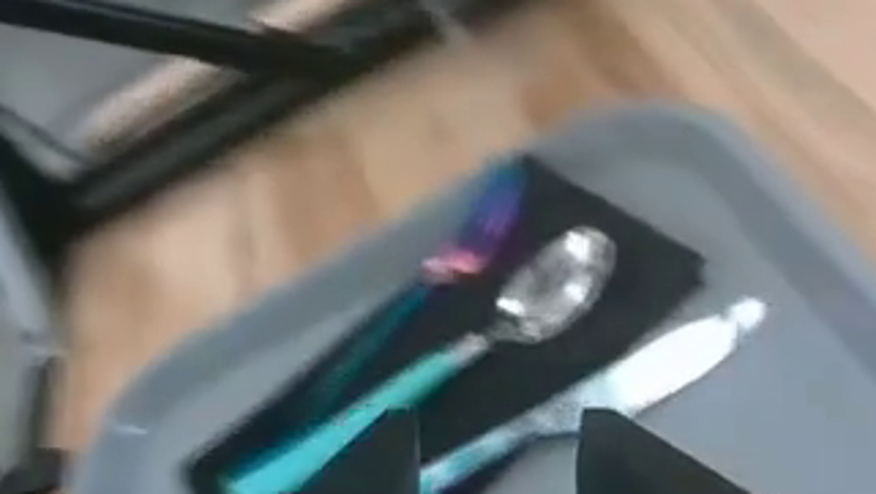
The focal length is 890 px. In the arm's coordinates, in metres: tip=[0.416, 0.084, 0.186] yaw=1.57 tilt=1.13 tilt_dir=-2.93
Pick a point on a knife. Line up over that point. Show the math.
Knife: pixel (629, 388)
Spot straight below the gripper: below the picture
Offset right in the picture ≈ -0.011 m
Offset up in the picture ≈ 0.140 m
Picture right, in the arm's axes = (cos(yaw), sin(yaw)) = (cos(1.57), sin(1.57)) = (0.001, 1.000)
Picture up, in the arm's axes = (-sin(yaw), cos(yaw)) = (-1.000, 0.001)
Move = offset right × picture right + offset up × picture up = -0.011 × (0.001, 1.000) + 0.140 × (-1.000, 0.001) = (-0.140, -0.011) m
Target = tip + move = (0.416, 0.084) + (-0.140, -0.011) = (0.276, 0.073) m
Distance to move = √((-0.140)² + (-0.011)²) = 0.140 m
Lined up before moving (within 0.02 m)? 0.140 ≥ 0.02, so no
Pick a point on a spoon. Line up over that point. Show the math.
Spoon: pixel (528, 293)
Spot straight below the gripper: below the picture
Offset right in the picture ≈ -0.046 m
Offset up in the picture ≈ 0.198 m
Picture right, in the arm's axes = (cos(yaw), sin(yaw)) = (cos(1.57), sin(1.57)) = (0.001, 1.000)
Picture up, in the arm's axes = (-sin(yaw), cos(yaw)) = (-1.000, 0.001)
Move = offset right × picture right + offset up × picture up = -0.046 × (0.001, 1.000) + 0.198 × (-1.000, 0.001) = (-0.198, -0.046) m
Target = tip + move = (0.416, 0.084) + (-0.198, -0.046) = (0.218, 0.038) m
Distance to move = √((-0.198)² + (-0.046)²) = 0.203 m
Lined up before moving (within 0.02 m)? 0.203 ≥ 0.02, so no
